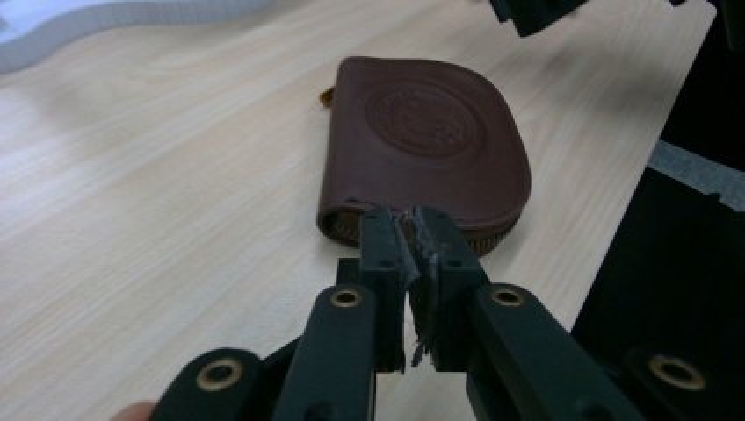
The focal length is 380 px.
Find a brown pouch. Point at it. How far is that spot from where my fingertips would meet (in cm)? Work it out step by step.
Where the fingertips would meet: at (405, 235), depth ≈ 11.4 cm
Brown pouch: at (427, 149), depth ≈ 15.7 cm
Ahead = object depth - fingertip depth = 15.7 - 11.4 = 4.3 cm
Right of the fingertips ≈ 1.3 cm
Down from the fingertips ≈ -3.3 cm
Distance = √(ahead² + right² + down²) = √(4.3² + 1.3² + (-3.3)²) = 5.6 cm
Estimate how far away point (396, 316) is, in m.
0.072
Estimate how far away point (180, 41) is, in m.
0.243
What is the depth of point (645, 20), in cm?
32.2
